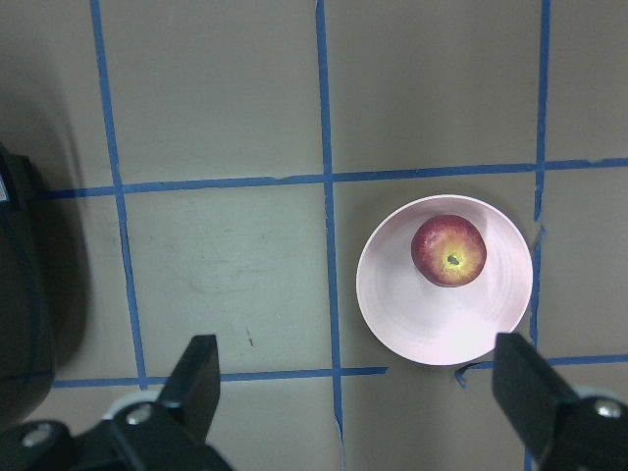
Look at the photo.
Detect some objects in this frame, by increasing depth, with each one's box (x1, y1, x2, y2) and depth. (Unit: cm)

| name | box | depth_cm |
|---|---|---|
| red apple | [411, 215, 487, 288] | 45.8 |
| pink plate | [356, 195, 533, 365] | 53.9 |

